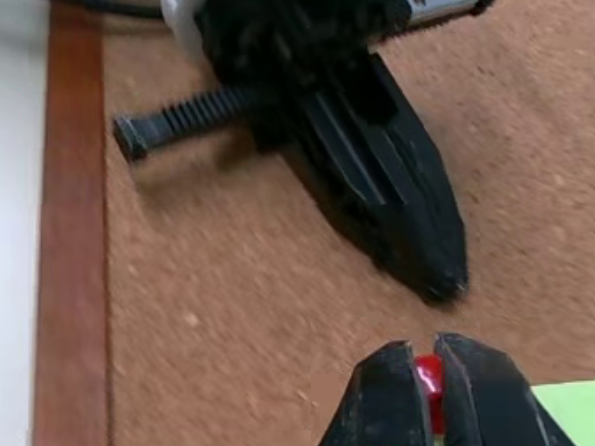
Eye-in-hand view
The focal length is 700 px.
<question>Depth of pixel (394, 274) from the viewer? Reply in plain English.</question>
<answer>About 7.8 in.</answer>
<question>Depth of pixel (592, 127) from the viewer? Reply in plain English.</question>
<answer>About 10.0 in.</answer>
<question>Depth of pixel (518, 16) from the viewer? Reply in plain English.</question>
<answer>About 11.8 in.</answer>
